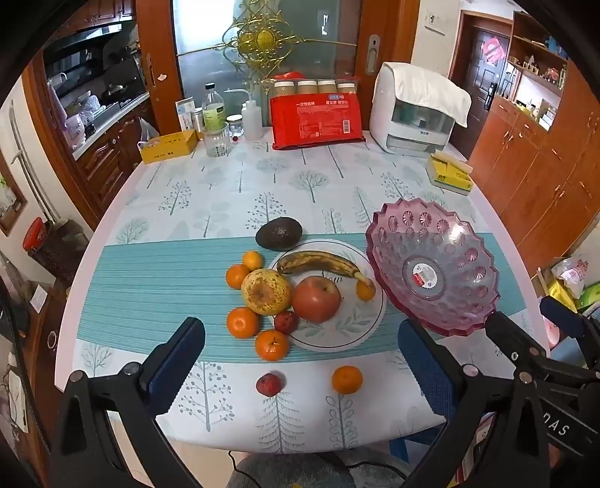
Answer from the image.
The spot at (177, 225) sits 0.442m from the camera.
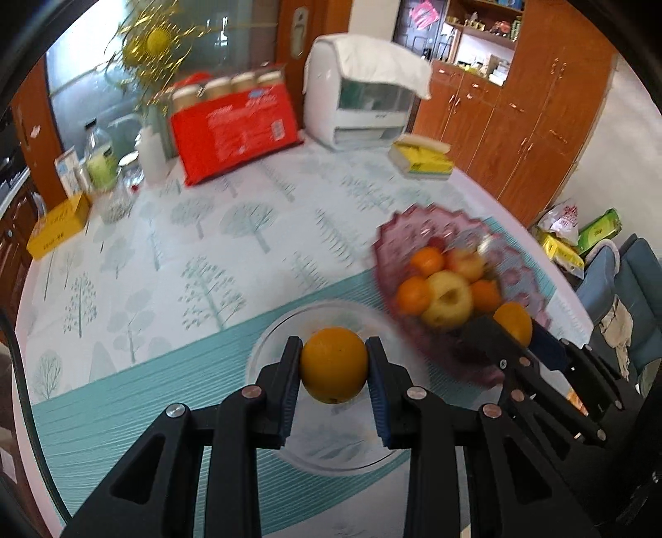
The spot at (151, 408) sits 0.205m from the camera.
